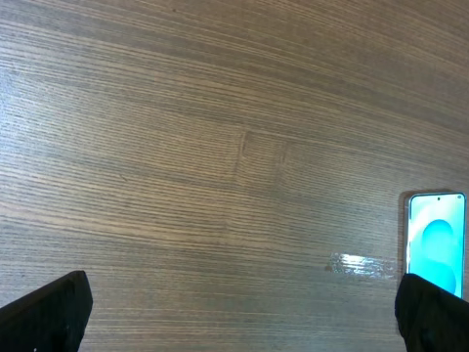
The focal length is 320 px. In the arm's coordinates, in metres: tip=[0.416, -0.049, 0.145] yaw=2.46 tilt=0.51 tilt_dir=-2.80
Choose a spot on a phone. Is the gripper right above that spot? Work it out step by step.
Phone: at (436, 226)
Going straight down, the gripper lands at: (189, 213)
Error right in the image ≈ 0.237 m
Error up in the image ≈ -0.019 m
Image right, in the arm's axes = (cos(yaw), sin(yaw)) = (cos(2.46), sin(2.46)) = (-0.777, 0.630)
Image up, in the arm's axes = (-sin(yaw), cos(yaw)) = (-0.630, -0.777)
Move = error right × image right + error up × image up = 0.237 × (-0.777, 0.630) + (-0.019) × (-0.630, -0.777) = (-0.172, 0.164) m
Goal = tip + move = (0.416, -0.049) + (-0.172, 0.164) = (0.244, 0.115) m
Length of the move = √((-0.172)² + 0.164²) = 0.238 m
Lined up (within 0.02 m)? 0.238 ≥ 0.02, so no
